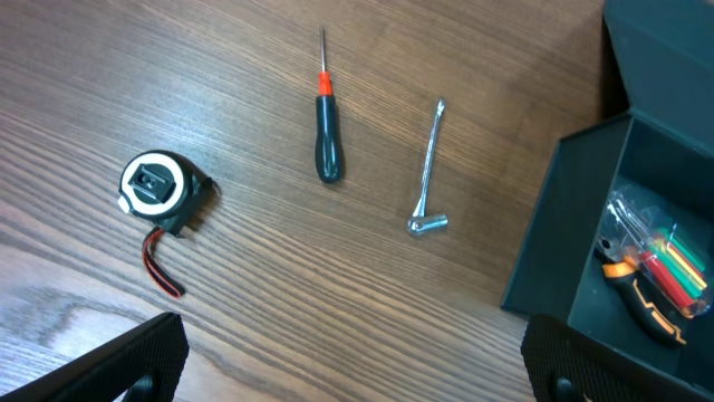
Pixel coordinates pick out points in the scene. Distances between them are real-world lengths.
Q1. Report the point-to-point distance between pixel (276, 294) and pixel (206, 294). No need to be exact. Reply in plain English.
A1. Measured in 3D, the distance from pixel (276, 294) to pixel (206, 294) is 6 centimeters.

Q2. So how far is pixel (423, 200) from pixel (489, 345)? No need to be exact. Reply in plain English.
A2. The distance separating pixel (423, 200) and pixel (489, 345) is roughly 14 centimeters.

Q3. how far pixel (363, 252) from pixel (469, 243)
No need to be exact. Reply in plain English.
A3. A straight line from pixel (363, 252) to pixel (469, 243) would be 10 centimeters long.

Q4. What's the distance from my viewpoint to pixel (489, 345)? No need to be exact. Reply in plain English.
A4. From the look of it, pixel (489, 345) is 33 centimeters from the camera.

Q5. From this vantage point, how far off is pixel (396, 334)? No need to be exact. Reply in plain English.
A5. The camera's distance to pixel (396, 334) comes out to 31 centimeters.

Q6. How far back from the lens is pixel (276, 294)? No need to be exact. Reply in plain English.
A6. The camera's distance to pixel (276, 294) comes out to 30 centimeters.

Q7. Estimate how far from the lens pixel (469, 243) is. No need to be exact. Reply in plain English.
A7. Seen from the camera, pixel (469, 243) lies at a depth of 33 centimeters.

